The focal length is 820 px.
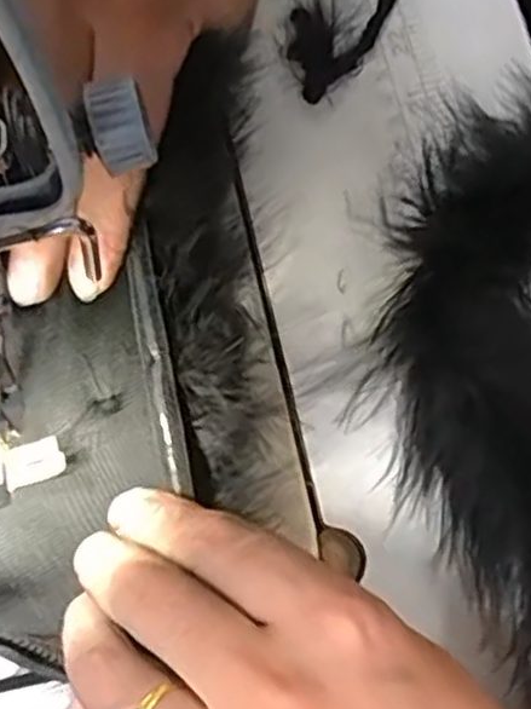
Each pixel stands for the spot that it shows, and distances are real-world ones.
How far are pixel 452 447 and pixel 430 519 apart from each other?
0.026 metres

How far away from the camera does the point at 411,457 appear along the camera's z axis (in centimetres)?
26.4

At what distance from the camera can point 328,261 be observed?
292mm

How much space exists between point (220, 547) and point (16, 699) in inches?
3.84

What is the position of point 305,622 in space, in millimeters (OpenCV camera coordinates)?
(9, 62, 185)

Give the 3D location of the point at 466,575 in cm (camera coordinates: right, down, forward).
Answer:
(6.3, 6.9, 25.0)

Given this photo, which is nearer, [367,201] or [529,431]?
[529,431]

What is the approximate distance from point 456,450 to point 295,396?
0.057 meters

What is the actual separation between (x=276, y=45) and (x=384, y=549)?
19.2 centimetres

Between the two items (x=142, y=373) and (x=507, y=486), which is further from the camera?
(x=142, y=373)

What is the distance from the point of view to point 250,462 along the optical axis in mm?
259

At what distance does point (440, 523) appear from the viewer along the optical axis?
256mm

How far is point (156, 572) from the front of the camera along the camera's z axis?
211 mm

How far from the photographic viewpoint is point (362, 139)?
30.5 cm

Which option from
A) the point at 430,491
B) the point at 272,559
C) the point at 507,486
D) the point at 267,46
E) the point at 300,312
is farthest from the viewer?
the point at 267,46

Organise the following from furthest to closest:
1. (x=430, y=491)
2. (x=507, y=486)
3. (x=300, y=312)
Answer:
(x=300, y=312), (x=430, y=491), (x=507, y=486)

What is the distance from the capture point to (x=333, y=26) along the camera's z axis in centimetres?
31.4

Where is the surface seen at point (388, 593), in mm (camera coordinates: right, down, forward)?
(39, 75, 252)

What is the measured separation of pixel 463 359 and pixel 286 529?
8.1 cm

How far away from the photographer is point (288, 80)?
31.3cm

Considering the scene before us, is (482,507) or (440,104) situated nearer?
(482,507)

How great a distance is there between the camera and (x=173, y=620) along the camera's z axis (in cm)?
19.8
